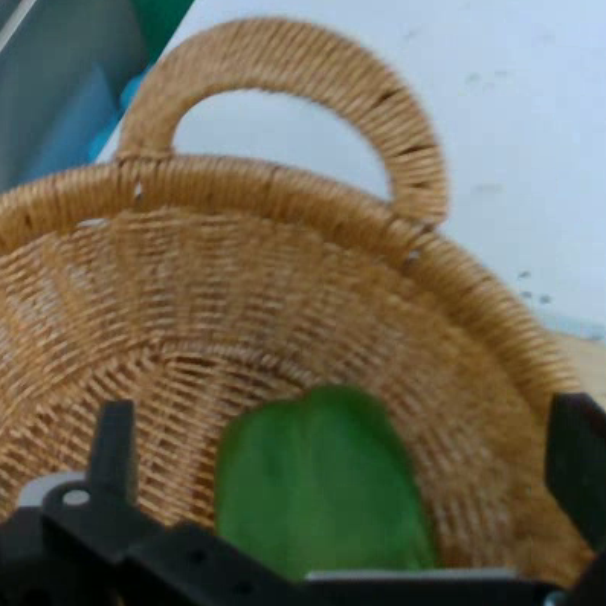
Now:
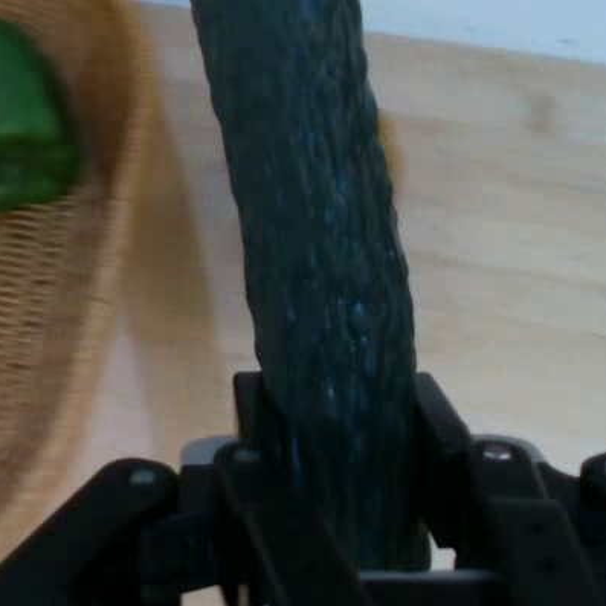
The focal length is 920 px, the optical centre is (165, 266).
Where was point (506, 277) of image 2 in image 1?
out of view
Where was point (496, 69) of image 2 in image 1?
out of view
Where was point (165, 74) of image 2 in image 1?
hidden
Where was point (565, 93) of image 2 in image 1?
out of view
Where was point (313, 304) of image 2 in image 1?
out of view
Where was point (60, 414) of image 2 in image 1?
out of view
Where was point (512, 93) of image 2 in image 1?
out of view
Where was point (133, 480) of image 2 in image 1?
out of view
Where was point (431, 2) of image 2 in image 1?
out of view
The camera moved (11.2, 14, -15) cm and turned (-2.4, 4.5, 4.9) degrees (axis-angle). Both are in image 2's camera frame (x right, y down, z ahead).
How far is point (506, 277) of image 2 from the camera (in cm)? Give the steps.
In image 1: out of view, so can't triangulate
Depth ≈ 41.1 cm
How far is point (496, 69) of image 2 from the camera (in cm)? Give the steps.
In image 1: out of view, so can't triangulate
Depth ≈ 45.4 cm
